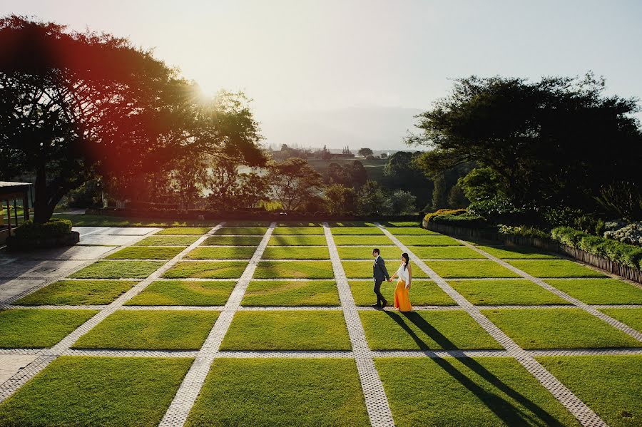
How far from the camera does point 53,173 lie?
2194 cm

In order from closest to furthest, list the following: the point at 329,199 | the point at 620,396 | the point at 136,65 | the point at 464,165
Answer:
the point at 620,396 < the point at 136,65 < the point at 329,199 < the point at 464,165

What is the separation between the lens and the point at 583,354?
919 cm

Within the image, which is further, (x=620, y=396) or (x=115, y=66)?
(x=115, y=66)

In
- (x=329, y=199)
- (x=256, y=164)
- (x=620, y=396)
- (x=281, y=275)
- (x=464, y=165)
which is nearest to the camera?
(x=620, y=396)

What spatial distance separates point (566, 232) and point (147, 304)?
1862 centimetres

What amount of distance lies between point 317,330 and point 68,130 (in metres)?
18.2

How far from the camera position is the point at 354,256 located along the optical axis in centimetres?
1917

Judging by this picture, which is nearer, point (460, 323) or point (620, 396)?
point (620, 396)

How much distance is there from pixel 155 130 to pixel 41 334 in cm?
1640

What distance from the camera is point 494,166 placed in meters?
29.9

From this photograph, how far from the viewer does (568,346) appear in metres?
9.56

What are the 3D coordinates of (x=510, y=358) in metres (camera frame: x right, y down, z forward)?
(4.17, 3.20, 8.95)

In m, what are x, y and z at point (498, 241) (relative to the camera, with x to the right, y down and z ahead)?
(10.14, 1.59, 23.25)

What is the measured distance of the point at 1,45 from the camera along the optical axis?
1911cm

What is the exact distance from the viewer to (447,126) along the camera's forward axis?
2831 centimetres

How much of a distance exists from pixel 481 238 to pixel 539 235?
135 inches

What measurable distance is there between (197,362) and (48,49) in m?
18.9

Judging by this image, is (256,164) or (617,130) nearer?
(617,130)

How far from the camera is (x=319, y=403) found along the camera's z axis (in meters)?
7.22

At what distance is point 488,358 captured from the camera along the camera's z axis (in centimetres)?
894

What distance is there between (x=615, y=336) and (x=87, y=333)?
13124mm

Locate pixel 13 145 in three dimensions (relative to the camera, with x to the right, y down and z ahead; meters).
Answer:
(-15.07, -3.33, 19.95)
